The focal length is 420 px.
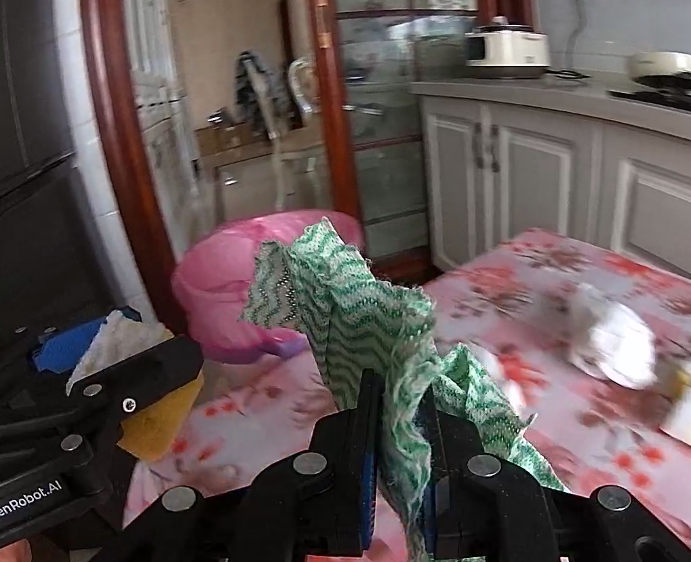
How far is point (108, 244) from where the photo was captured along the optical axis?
1196 mm

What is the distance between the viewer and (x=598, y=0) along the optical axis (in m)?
0.956

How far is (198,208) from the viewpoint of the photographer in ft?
10.492

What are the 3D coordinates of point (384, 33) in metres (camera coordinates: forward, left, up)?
(1.311, -0.119, 0.886)

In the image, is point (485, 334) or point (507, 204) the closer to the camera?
point (485, 334)

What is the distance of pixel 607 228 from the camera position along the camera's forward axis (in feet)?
2.275

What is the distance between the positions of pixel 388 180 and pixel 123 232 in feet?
3.222

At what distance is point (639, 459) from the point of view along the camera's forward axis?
230 mm

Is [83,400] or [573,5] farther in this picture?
[573,5]

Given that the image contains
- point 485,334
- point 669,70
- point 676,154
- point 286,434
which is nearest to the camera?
point 286,434

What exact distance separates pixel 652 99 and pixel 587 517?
32.64 inches

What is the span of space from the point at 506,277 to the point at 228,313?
1.072 ft

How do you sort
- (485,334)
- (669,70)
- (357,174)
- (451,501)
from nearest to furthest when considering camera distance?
(451,501) < (485,334) < (669,70) < (357,174)

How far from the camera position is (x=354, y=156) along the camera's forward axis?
1.478 metres

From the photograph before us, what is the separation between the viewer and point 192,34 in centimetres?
451.2

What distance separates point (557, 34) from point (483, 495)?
1.646 metres

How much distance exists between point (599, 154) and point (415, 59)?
962 millimetres

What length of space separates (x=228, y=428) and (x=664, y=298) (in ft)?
1.608

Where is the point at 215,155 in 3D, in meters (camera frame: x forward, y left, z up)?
(5.037, 1.697, 1.588)

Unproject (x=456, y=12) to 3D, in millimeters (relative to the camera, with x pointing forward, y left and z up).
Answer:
(1335, -397, 1039)

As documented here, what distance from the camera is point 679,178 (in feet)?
1.633

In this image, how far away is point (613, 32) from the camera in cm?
96.4

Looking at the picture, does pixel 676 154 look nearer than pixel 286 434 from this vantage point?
No
